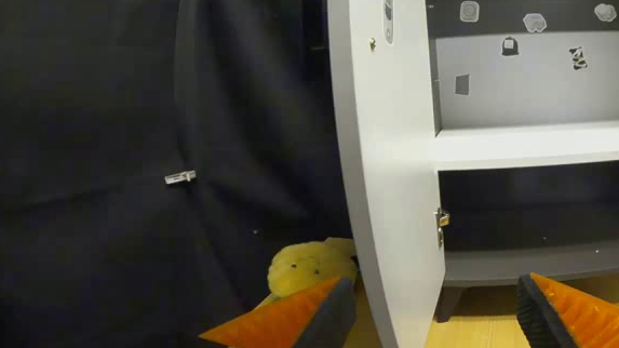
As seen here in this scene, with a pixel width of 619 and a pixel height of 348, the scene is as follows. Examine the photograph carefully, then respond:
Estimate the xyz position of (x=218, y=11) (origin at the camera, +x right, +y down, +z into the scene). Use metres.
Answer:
(-0.322, -0.531, 0.943)

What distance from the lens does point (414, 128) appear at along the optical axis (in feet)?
1.07

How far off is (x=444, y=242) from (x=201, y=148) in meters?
0.76

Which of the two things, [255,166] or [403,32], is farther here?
[255,166]

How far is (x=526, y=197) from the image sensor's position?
24.11 inches

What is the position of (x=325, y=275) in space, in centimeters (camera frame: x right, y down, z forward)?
(1.8, 21.7, 63.9)

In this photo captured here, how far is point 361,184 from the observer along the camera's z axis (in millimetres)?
216

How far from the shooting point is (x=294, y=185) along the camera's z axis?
1.03 meters

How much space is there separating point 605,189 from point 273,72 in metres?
0.91

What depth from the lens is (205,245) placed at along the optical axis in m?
1.07

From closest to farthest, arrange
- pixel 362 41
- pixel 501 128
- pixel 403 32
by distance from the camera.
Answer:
pixel 362 41
pixel 403 32
pixel 501 128

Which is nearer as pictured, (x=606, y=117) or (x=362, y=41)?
(x=362, y=41)

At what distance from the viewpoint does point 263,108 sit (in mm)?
988

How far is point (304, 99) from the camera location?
942 millimetres

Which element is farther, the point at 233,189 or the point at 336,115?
the point at 233,189

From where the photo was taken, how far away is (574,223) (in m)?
0.50

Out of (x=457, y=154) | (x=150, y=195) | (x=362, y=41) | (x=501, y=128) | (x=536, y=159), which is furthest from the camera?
(x=150, y=195)

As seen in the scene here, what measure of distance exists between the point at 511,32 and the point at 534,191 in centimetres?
38.3

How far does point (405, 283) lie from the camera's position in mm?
288

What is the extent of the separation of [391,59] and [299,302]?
21.4 cm

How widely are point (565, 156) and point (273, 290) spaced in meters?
0.58

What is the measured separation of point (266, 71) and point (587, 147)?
0.84 meters

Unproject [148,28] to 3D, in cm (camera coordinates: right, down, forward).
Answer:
(-51.0, -42.3, 85.2)
